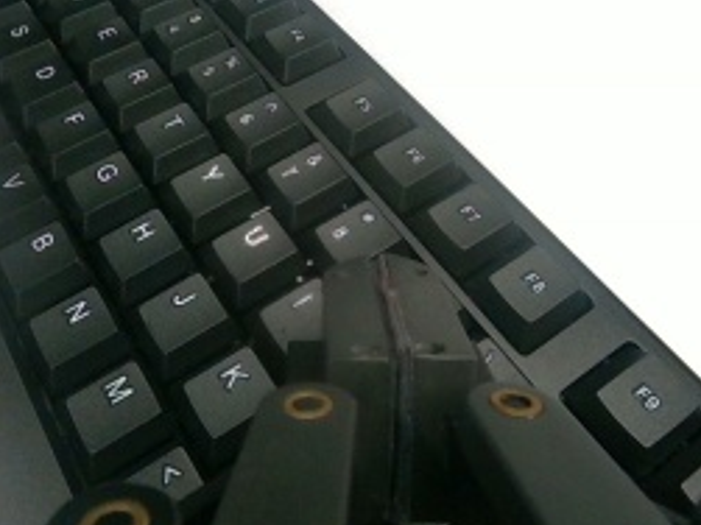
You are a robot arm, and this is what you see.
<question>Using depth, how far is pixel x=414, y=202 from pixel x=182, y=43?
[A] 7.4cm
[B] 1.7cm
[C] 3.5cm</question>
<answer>[A] 7.4cm</answer>
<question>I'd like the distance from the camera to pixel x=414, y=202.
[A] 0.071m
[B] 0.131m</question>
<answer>[B] 0.131m</answer>
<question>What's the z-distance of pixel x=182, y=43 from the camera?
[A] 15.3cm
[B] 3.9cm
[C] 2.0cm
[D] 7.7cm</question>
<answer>[A] 15.3cm</answer>
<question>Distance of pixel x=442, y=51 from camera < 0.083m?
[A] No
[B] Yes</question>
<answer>[A] No</answer>
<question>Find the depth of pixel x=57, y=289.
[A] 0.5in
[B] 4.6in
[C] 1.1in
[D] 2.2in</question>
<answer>[B] 4.6in</answer>
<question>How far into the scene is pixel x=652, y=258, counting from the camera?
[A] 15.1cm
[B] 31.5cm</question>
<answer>[A] 15.1cm</answer>
